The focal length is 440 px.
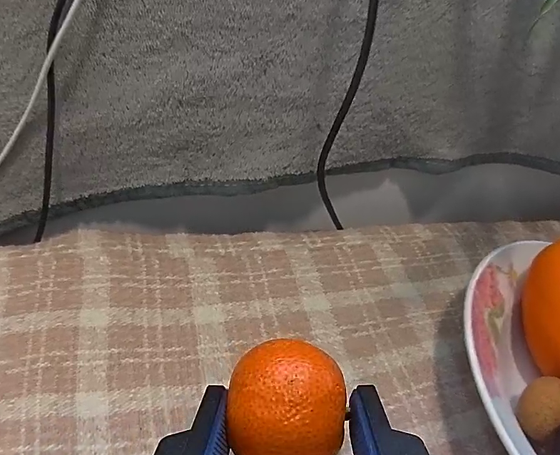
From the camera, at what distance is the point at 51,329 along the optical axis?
15.7 cm

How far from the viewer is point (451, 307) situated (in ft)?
0.686

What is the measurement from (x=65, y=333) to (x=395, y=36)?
0.205 metres

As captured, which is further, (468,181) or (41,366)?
(468,181)

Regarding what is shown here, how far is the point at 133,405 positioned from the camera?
0.141m

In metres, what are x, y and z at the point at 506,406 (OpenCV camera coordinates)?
(0.084, 0.064, 0.137)

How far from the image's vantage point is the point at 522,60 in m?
0.229

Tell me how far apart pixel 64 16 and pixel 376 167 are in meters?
0.188

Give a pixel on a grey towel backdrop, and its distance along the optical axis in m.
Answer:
(193,62), 0.186 m

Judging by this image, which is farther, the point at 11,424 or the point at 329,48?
the point at 329,48

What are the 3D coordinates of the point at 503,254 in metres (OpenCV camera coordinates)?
(0.109, 0.011, 0.196)

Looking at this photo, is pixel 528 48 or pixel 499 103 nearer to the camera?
pixel 528 48

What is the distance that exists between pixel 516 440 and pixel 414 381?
55 millimetres

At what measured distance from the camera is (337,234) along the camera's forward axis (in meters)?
0.244

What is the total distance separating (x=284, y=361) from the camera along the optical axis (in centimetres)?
10.5

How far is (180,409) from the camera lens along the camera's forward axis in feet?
0.471

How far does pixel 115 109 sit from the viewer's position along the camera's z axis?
18.8cm

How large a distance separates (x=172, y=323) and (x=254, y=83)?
115 mm
